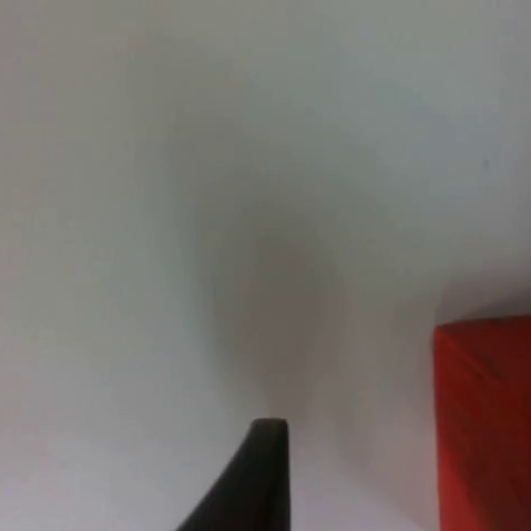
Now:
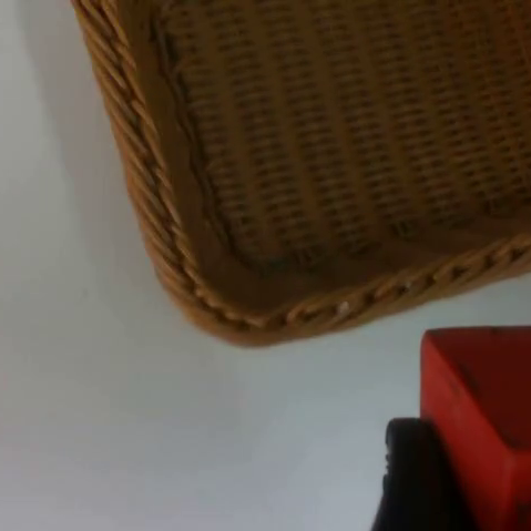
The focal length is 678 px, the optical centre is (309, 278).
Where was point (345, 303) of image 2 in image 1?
out of view
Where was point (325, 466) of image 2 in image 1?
out of view
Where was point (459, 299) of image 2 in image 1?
out of view
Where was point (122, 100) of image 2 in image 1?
out of view
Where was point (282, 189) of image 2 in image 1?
out of view
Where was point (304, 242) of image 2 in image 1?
out of view
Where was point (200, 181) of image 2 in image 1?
out of view
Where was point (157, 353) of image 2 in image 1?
out of view
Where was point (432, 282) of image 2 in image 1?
out of view
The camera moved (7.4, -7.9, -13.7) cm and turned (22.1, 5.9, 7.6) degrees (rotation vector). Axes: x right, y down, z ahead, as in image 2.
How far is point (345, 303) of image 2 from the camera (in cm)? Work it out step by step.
Same point in image 1: out of view, so can't triangulate
Depth ≈ 24.1 cm
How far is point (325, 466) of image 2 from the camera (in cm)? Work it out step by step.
Same point in image 1: out of view, so can't triangulate
Depth ≈ 29.2 cm
